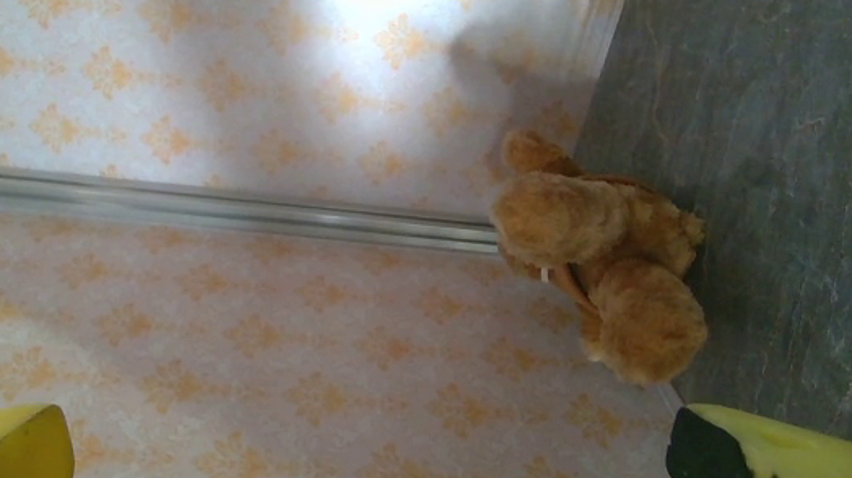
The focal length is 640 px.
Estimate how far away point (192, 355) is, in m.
0.572
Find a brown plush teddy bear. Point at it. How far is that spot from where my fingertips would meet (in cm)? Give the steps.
Where the fingertips would meet: at (359, 438), depth ~ 9.4 cm
Brown plush teddy bear: at (599, 236), depth ~ 42.8 cm
Forward = object depth - fingertip depth = 42.8 - 9.4 = 33.4 cm
Right of the fingertips ~ 16.5 cm
Down from the fingertips ~ -1.1 cm
Total distance = sqrt(forward**2 + right**2 + down**2) = sqrt(33.4**2 + 16.5**2 + (-1.1)**2) = 37.3 cm
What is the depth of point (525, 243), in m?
0.421
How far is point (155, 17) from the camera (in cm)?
65.5
